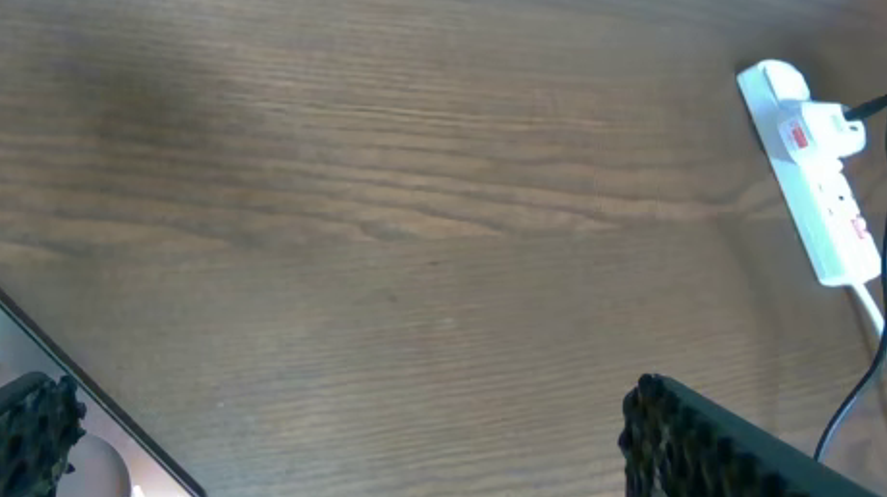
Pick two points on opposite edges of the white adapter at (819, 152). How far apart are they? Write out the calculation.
True size ≈ 20.1 cm
Edge pixels: (782, 61), (872, 279)
Size in pixels = √((872 - 782)² + (279 - 61)²) = 236 px
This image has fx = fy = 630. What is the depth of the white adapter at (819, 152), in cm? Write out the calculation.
Distance = focal length × true size / size in pixels = 630 × 20.1 / 236 = 53.7 cm
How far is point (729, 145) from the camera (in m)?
0.55
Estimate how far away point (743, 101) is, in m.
0.58
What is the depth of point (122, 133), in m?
0.35
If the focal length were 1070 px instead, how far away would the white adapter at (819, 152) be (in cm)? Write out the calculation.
Distance = focal length × true size / size in pixels = 1070 × 20.1 / 236 = 91.1 cm
